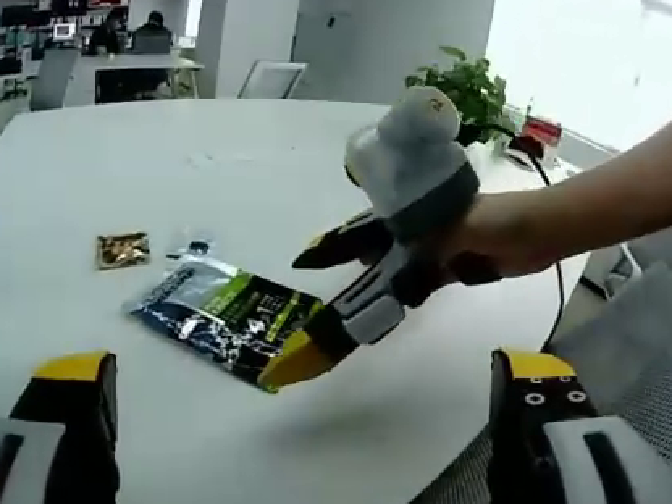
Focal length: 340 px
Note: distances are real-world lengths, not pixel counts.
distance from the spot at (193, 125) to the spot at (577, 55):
2507 mm
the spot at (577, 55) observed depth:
1668 mm
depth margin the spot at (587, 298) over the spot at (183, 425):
1649 mm
